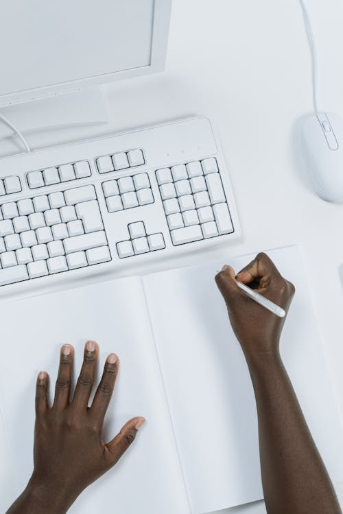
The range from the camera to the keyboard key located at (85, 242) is 952 mm.
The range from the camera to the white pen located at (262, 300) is 910 mm.
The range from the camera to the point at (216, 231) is 956 mm.
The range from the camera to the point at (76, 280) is 977 mm.
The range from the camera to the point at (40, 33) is 810 mm.
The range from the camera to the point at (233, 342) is 966 mm.
